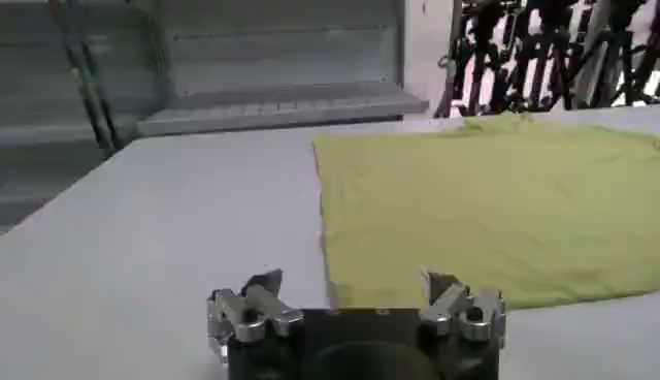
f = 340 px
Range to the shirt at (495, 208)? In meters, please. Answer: 0.369 m
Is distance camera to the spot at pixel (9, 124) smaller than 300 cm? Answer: yes
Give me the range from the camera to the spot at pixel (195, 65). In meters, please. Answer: 1.289 m
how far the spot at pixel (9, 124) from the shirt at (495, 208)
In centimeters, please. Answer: 137.8 cm
